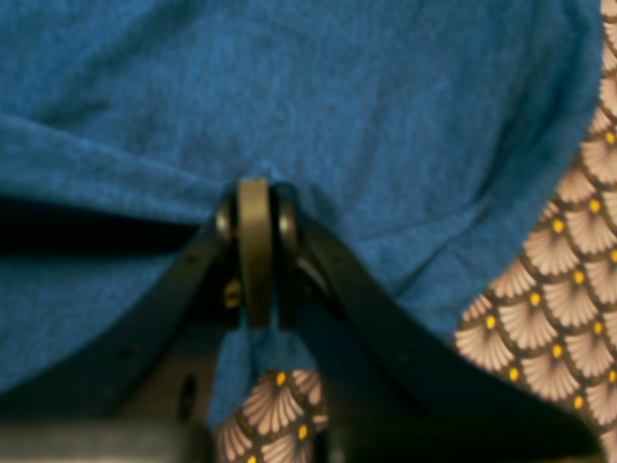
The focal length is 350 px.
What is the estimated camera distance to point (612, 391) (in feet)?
0.672

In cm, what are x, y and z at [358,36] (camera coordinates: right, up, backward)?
(2.4, 9.5, -17.6)

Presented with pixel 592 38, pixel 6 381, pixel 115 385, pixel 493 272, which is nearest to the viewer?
pixel 115 385

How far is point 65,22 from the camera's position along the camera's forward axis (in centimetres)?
14.5

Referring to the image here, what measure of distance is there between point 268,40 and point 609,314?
22.8 cm

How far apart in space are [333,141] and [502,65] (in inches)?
3.63

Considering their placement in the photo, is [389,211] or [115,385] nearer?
[115,385]

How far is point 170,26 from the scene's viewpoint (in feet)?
0.507

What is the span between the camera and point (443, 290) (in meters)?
0.167

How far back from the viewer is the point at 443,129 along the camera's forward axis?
0.595ft

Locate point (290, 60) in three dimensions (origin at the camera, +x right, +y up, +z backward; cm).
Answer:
(-0.9, 8.2, -16.9)

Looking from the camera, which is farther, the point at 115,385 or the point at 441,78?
the point at 441,78

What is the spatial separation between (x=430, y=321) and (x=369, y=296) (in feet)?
0.361

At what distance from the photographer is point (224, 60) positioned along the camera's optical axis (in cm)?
16.1

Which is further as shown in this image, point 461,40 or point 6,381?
point 461,40

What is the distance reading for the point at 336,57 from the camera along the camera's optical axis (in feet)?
0.571

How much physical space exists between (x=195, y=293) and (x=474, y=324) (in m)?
0.163

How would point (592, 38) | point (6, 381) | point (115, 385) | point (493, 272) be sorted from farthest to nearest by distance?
point (592, 38)
point (493, 272)
point (6, 381)
point (115, 385)

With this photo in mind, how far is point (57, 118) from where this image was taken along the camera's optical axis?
143 millimetres

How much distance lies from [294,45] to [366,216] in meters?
0.089

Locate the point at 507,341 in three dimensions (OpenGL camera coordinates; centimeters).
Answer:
(10.1, -5.6, -19.2)

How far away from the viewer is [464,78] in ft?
0.605

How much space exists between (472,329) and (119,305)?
169mm
